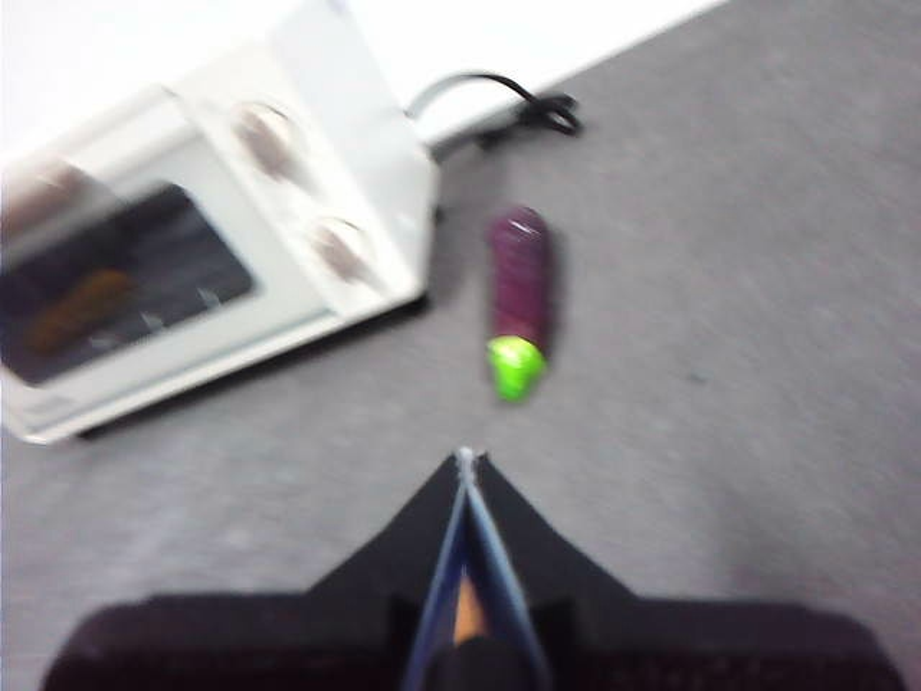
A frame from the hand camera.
Question: Forward gap along the gripper's axis between gripper tips and the eggplant at (518, 295)?
(A) 14 cm
(B) 8 cm
(C) 25 cm
Answer: (C) 25 cm

Question: What is the depth gap between the gripper fingertips and the oven at (218, 232), along the approach direction only?
(A) 17 cm
(B) 30 cm
Answer: (B) 30 cm

Question: How far should the hand move laterally to line up with the eggplant at (518, 295)?
(A) 3 cm right
(B) 3 cm left
Answer: (A) 3 cm right

Question: Test item: indicate whether the oven at (218, 232) is located left or right of the gripper.
(A) left
(B) right
Answer: (A) left

